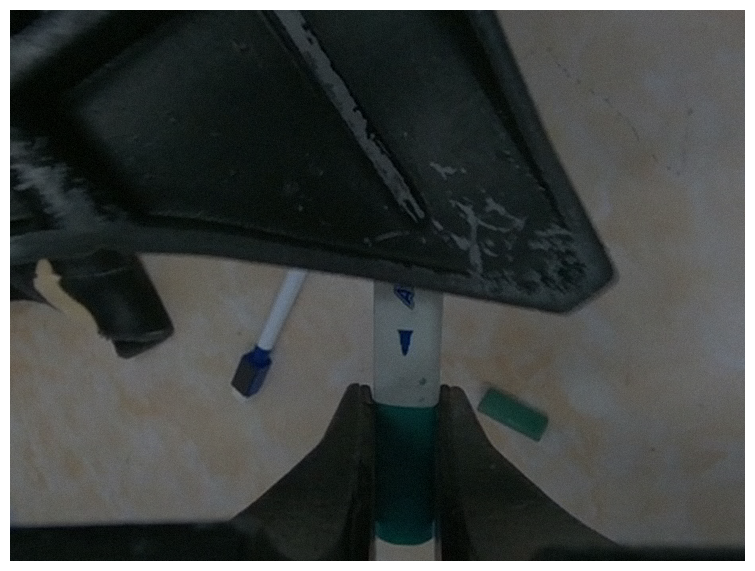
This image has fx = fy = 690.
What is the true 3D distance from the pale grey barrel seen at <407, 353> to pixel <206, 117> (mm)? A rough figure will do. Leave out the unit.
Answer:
55
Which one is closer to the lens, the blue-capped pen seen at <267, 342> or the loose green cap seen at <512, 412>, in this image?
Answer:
loose green cap
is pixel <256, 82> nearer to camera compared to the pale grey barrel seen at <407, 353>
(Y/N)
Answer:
Y
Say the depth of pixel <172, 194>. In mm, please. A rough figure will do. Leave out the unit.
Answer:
97
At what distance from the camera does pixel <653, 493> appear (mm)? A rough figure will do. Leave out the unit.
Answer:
280
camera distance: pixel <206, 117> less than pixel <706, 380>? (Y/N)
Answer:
Y
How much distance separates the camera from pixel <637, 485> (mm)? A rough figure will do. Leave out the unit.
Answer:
283
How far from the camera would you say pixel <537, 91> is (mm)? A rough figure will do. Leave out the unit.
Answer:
265
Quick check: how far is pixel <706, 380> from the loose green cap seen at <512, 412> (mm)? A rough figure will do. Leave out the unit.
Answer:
81
